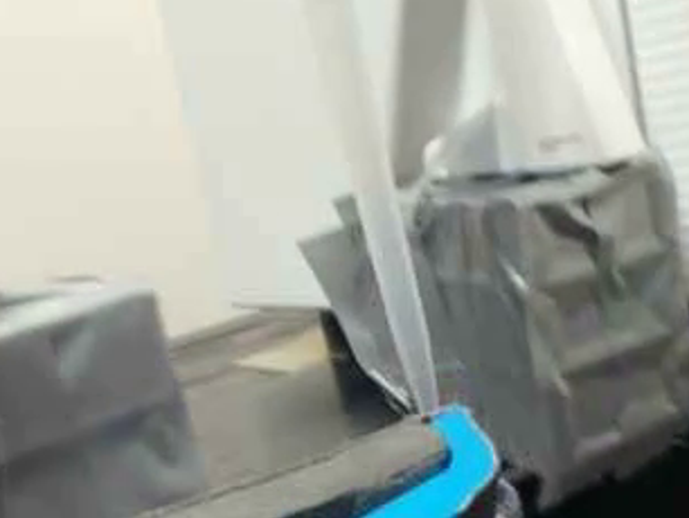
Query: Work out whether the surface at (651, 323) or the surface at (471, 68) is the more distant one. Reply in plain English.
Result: The surface at (471, 68) is further away.
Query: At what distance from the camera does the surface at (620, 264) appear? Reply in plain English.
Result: Somewhere near 42cm.
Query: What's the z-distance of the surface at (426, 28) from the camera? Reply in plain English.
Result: 53cm from the camera.
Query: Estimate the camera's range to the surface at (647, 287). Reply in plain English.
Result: It's about 43cm away.
